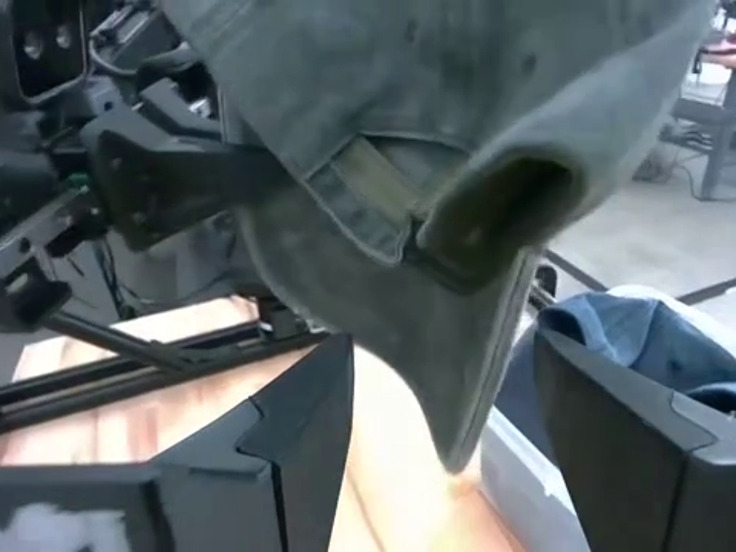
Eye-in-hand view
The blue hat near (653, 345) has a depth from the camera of forty-six centimetres.
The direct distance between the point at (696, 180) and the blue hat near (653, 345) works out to three hundred fifty-three centimetres.
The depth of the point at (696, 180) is three hundred twenty-seven centimetres.
